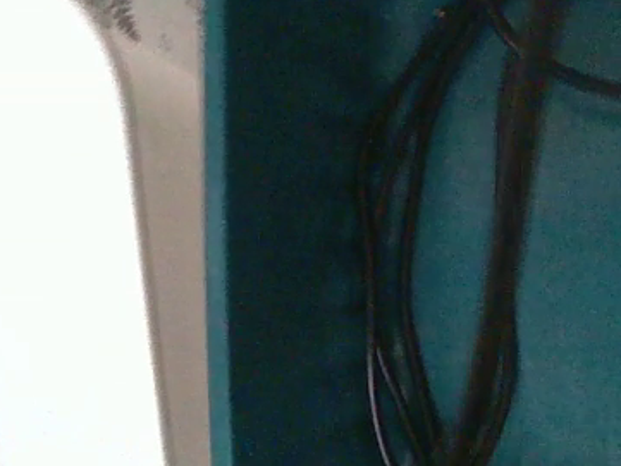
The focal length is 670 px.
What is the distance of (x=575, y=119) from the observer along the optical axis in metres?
0.161

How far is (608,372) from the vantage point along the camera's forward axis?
0.155 meters

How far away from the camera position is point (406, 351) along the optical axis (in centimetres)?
17.8

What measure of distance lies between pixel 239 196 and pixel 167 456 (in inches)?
2.25

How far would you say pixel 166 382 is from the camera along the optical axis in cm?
15.1

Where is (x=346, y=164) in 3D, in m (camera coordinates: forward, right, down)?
(0.170, 0.009, -0.017)

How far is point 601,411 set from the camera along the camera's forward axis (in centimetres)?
15.6

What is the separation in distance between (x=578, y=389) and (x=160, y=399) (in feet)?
0.324

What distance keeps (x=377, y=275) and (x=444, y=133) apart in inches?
1.66

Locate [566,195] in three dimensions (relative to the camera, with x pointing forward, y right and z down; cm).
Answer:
(16.1, 6.4, -1.0)

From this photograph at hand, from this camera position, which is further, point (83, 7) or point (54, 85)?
point (54, 85)

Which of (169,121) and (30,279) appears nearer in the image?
(169,121)

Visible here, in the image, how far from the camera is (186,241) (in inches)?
6.48

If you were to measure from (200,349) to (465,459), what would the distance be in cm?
7.4

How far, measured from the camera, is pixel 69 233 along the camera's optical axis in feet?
0.822

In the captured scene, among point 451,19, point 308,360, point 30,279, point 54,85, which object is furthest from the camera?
point 30,279

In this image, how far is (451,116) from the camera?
0.177m
